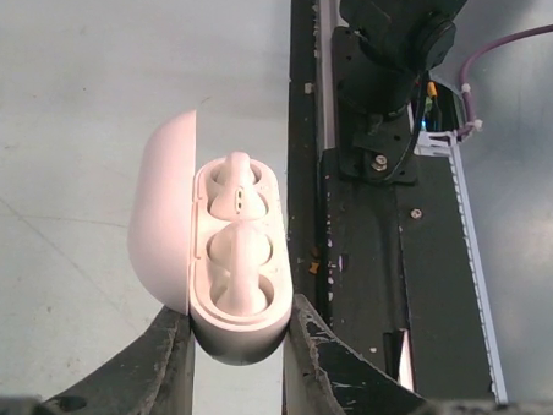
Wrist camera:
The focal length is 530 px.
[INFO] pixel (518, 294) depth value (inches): 17
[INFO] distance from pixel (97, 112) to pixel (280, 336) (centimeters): 40
